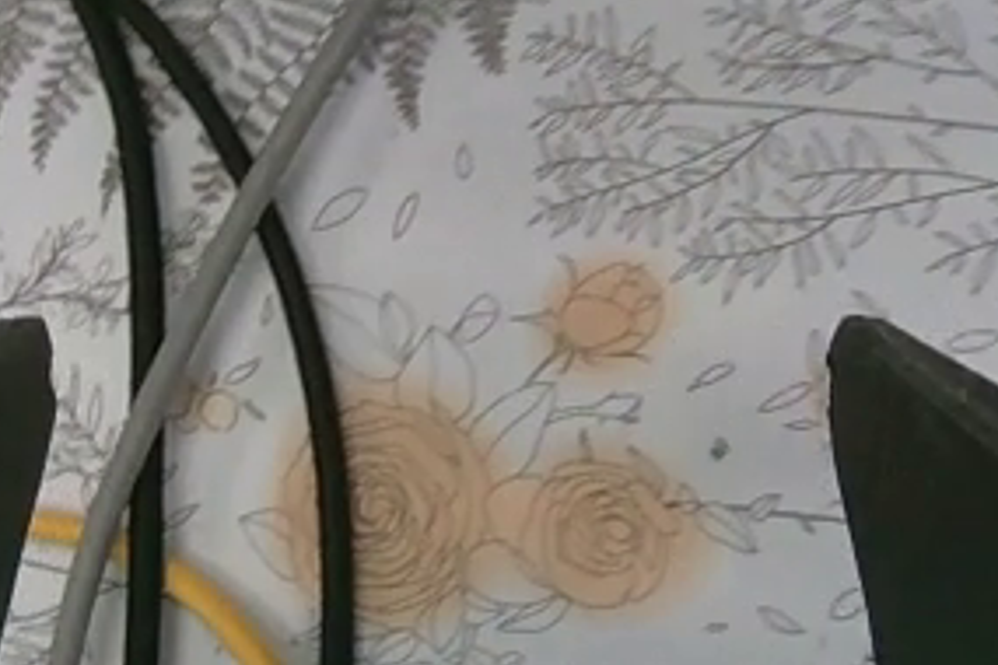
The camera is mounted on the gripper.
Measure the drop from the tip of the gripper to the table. 4.2 inches
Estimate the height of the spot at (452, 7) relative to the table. 0.0 inches
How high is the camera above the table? 10.0 inches
